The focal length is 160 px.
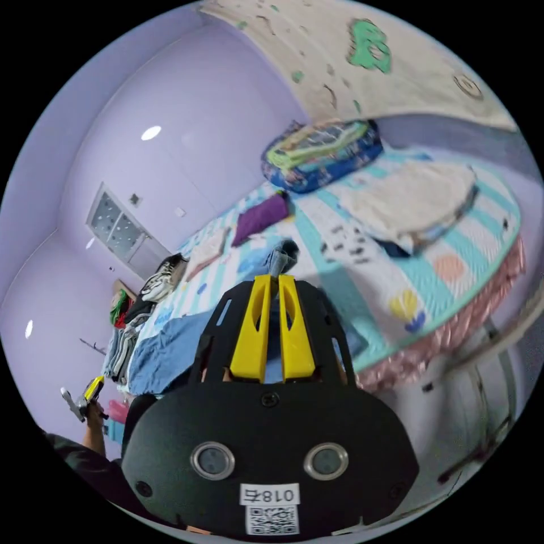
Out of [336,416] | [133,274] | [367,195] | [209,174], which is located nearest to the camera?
[336,416]

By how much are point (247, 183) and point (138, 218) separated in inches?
65.49

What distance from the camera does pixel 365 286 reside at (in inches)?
13.00

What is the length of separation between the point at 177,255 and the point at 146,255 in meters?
1.627

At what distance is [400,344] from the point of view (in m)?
0.248

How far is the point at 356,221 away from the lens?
0.479 metres

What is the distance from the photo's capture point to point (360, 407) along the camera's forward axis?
4.1 cm

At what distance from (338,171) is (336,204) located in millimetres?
300

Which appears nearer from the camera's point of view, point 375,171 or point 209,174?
point 375,171

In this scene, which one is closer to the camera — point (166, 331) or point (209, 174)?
point (166, 331)

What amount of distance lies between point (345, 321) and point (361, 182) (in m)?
0.728

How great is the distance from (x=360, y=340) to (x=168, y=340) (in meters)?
0.783

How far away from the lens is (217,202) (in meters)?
1.832

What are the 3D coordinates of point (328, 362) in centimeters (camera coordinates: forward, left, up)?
(6.2, -2.5, -3.7)

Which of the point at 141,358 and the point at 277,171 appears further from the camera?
the point at 277,171

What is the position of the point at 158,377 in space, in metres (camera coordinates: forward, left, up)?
(0.534, 0.506, -0.446)

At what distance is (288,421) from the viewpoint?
0.128ft

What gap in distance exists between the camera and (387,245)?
336 millimetres

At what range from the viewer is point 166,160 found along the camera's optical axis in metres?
1.360

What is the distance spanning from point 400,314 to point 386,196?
1.284ft

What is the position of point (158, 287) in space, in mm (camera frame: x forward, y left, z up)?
(1080, 888, -77)

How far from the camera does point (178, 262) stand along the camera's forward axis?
120.4 cm

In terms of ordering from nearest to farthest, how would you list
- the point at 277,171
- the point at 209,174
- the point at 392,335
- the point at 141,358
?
the point at 392,335
the point at 141,358
the point at 277,171
the point at 209,174
